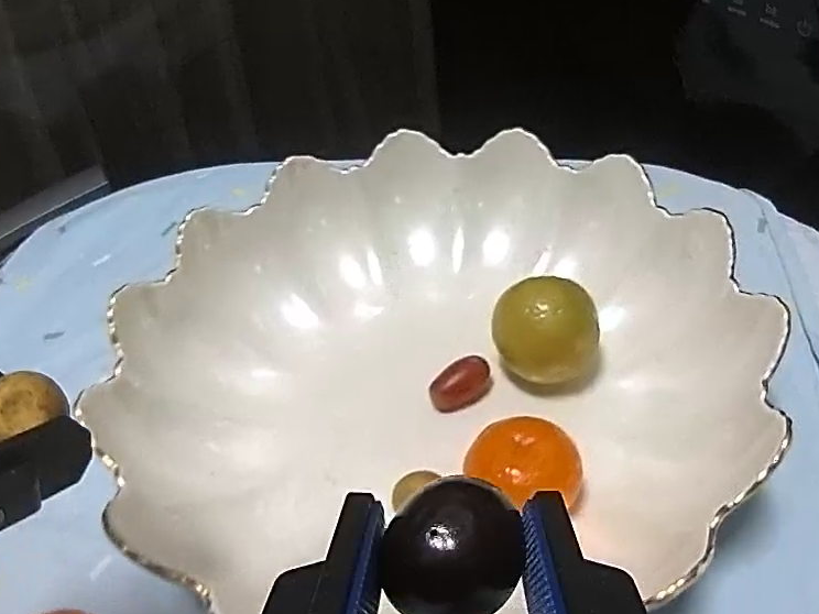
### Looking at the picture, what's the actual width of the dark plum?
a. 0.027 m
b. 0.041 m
a.

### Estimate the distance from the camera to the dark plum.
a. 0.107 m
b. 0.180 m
a.

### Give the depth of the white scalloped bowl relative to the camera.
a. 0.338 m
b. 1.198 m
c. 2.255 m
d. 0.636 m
a.

